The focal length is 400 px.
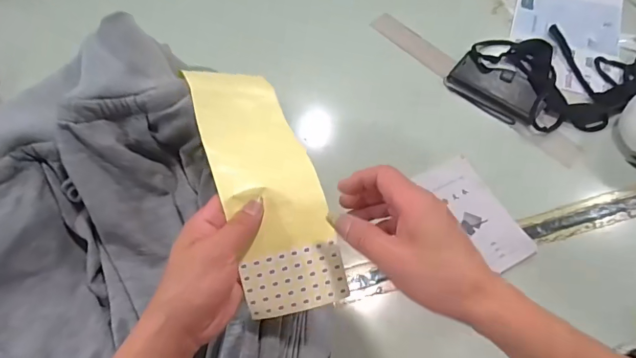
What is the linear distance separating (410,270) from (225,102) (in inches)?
9.16

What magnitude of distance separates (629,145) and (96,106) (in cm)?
77.0

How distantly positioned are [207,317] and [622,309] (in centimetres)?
58.5

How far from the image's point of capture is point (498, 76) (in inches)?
29.27

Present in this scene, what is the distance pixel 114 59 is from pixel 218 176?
14.9 centimetres

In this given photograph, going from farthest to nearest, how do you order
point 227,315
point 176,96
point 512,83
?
point 512,83 → point 176,96 → point 227,315

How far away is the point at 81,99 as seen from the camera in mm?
369

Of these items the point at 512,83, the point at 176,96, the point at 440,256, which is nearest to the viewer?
the point at 440,256

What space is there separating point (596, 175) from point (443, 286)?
0.543 metres

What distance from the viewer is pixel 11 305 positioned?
1.202ft

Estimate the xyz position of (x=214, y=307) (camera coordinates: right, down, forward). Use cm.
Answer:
(-7.8, 9.7, 30.5)

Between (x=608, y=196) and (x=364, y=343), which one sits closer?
(x=364, y=343)

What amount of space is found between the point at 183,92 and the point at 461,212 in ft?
1.487

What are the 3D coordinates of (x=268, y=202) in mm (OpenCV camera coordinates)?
(-43, 20, 354)

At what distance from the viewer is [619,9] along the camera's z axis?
839 millimetres

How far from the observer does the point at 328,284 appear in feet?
1.186

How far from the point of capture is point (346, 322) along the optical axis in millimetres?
572

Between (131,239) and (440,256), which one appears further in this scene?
(131,239)

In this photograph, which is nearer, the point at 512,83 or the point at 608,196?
the point at 608,196

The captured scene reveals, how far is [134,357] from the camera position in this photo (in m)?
0.284

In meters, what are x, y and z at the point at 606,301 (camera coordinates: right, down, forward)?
(0.418, 0.178, 0.585)

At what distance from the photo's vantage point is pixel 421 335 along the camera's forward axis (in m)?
0.572

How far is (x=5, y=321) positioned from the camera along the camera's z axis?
36.1cm
